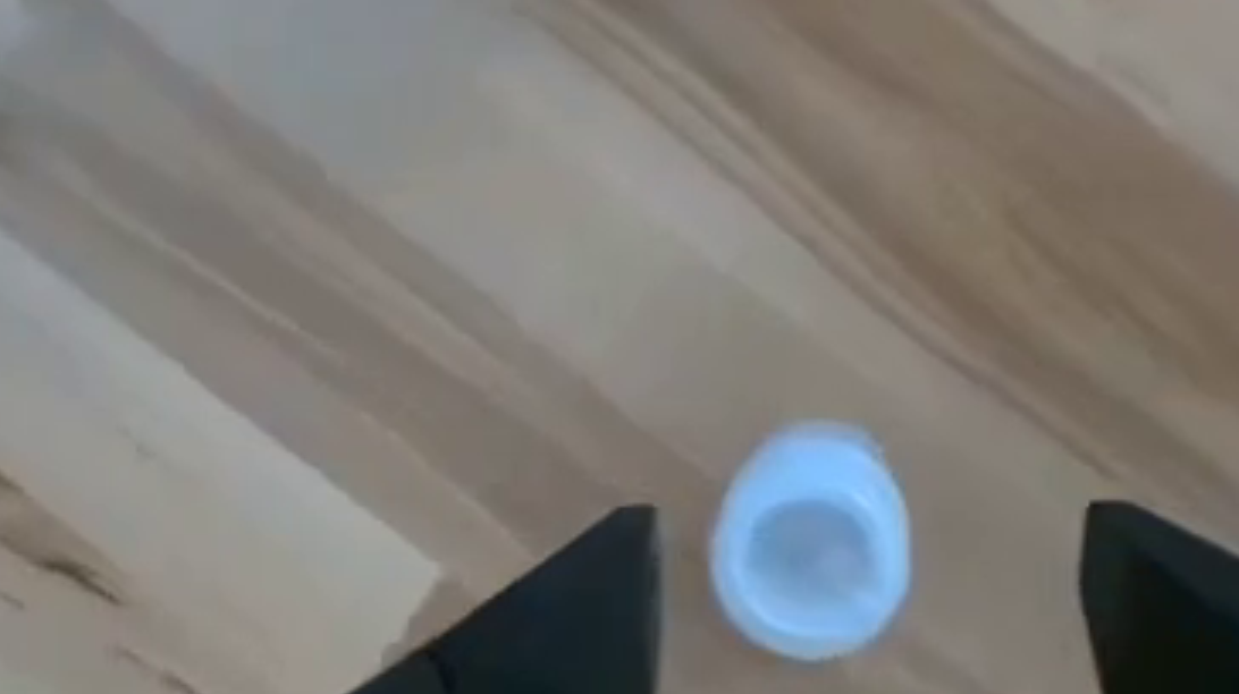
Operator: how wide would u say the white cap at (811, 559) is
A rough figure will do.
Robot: 4 centimeters
